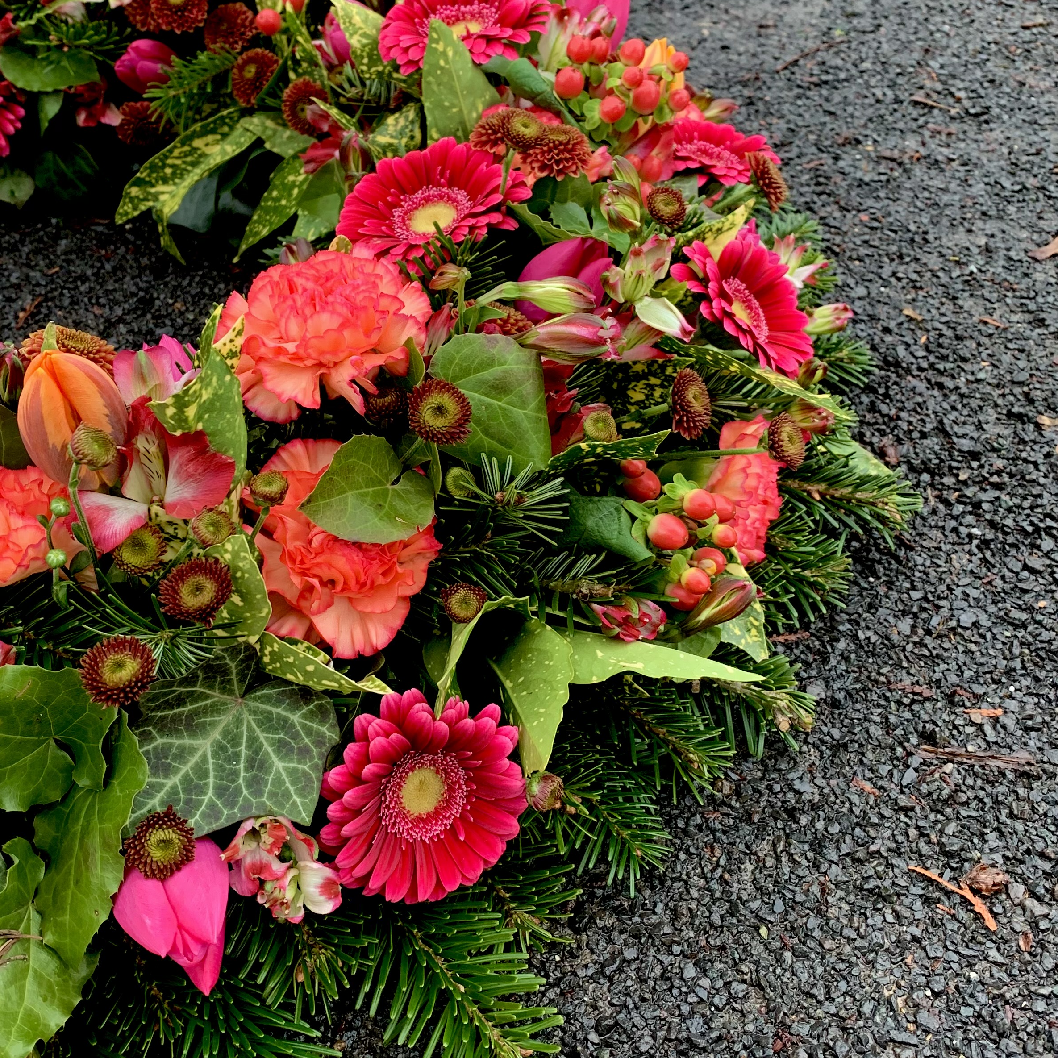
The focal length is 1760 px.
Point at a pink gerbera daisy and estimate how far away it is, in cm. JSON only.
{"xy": [423, 797], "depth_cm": 60.4}
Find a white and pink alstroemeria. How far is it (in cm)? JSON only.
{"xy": [157, 481], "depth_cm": 62.1}
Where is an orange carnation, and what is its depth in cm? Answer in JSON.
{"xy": [334, 568], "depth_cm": 61.5}
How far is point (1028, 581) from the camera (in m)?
0.79
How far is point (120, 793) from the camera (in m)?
0.57
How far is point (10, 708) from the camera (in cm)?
57.4
